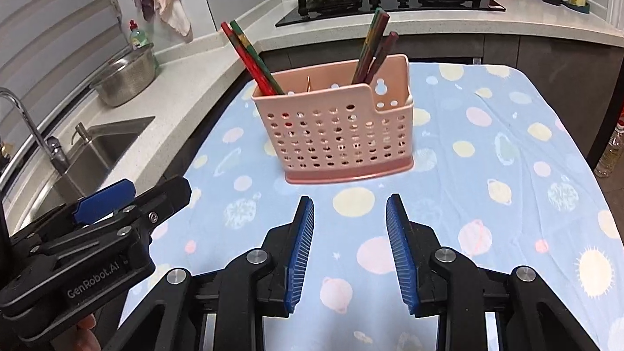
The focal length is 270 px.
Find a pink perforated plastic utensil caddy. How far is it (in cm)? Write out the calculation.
Pixel: (336, 132)
Edges: (267, 132), (412, 112)
Apparent size = sqrt((412 - 267)^2 + (132 - 112)^2) = 146 px
Actual size ≈ 17.9 cm
Depth = focal length * actual size / apparent size = 270 * 17.9 / 146 = 33.1 cm
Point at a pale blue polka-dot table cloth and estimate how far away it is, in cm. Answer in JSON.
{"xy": [505, 190], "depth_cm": 31.3}
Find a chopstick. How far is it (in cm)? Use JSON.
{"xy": [388, 42], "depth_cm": 23.8}
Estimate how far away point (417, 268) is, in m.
0.075
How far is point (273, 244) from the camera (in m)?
0.087
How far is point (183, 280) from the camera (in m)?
0.062
